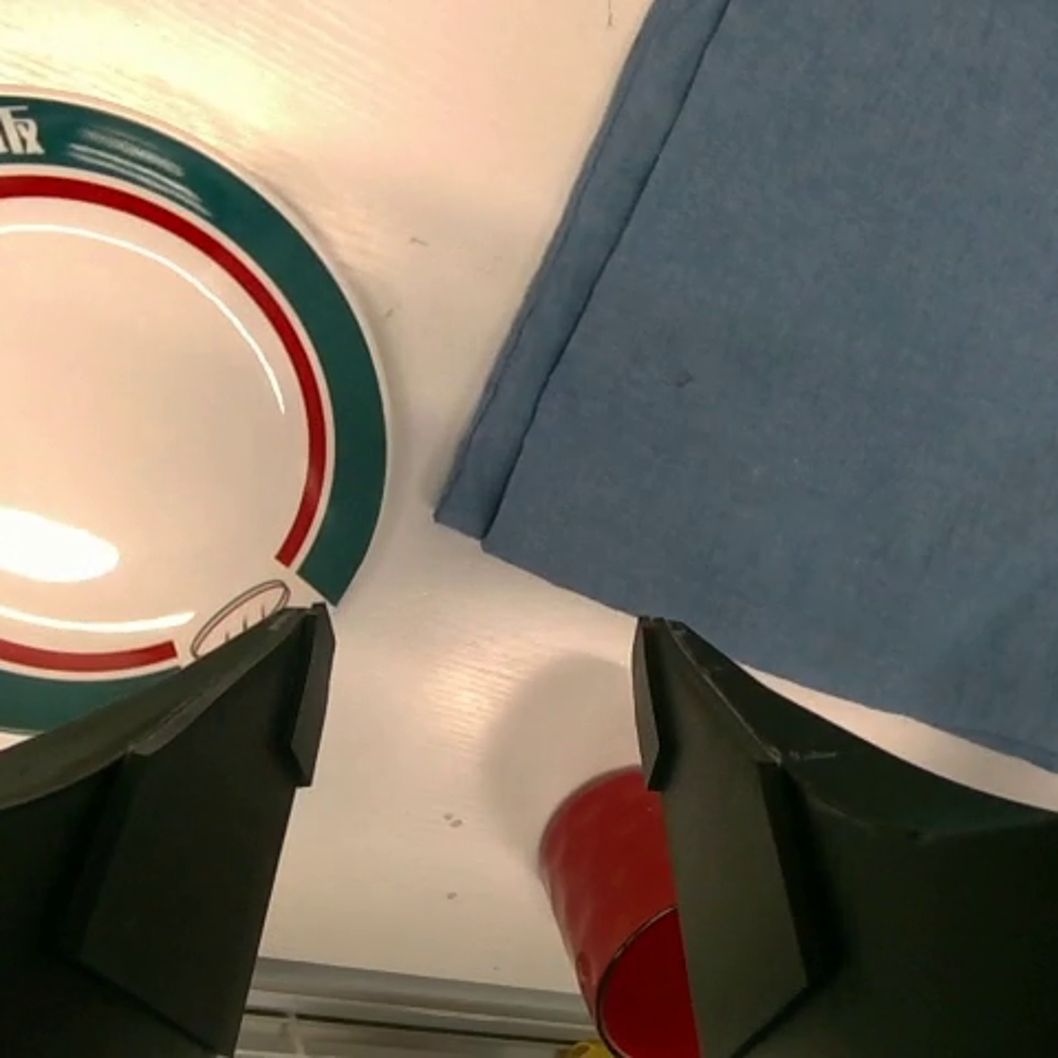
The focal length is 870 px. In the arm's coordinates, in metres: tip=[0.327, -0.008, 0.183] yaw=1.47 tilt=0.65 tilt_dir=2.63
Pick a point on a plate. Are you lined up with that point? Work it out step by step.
Plate: at (98, 446)
Spot straight below the gripper: (363, 456)
Offset right in the image ≈ -0.085 m
Offset up in the image ≈ 0.004 m
Image right, in the arm's axes = (cos(yaw), sin(yaw)) = (cos(1.47), sin(1.47)) = (0.101, 0.995)
Image up, in the arm's axes = (-sin(yaw), cos(yaw)) = (-0.995, 0.101)
Move = offset right × image right + offset up × image up = -0.085 × (0.101, 0.995) + 0.004 × (-0.995, 0.101) = (-0.013, -0.084) m
New position = tip + move = (0.327, -0.008) + (-0.013, -0.084) = (0.314, -0.092) m
Distance to move = √((-0.013)² + (-0.084)²) = 0.085 m
Lined up (within 0.02 m)? 0.085 ≥ 0.02, so no
